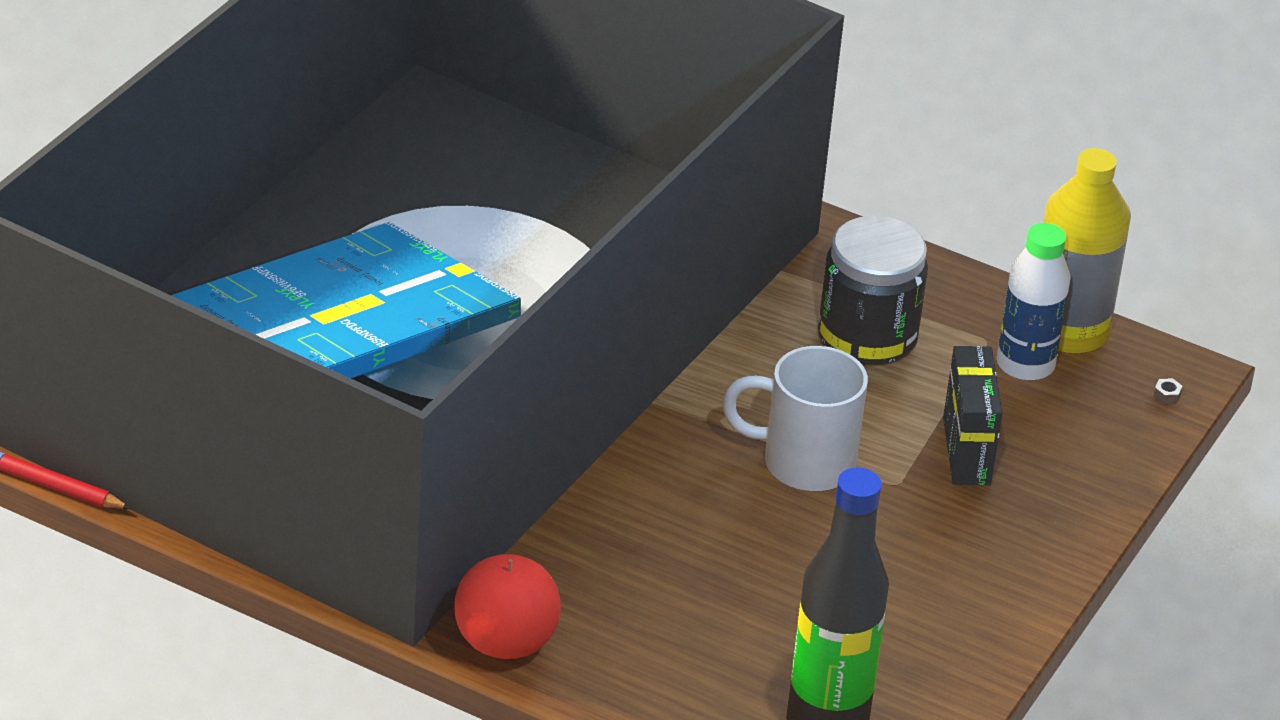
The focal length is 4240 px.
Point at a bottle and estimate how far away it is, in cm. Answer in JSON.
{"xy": [841, 611], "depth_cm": 295.3}
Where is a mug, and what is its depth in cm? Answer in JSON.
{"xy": [808, 416], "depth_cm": 320.5}
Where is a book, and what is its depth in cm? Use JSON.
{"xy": [359, 300], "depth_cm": 329.7}
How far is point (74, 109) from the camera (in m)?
5.003
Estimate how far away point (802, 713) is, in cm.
302.9
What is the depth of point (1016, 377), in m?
3.373
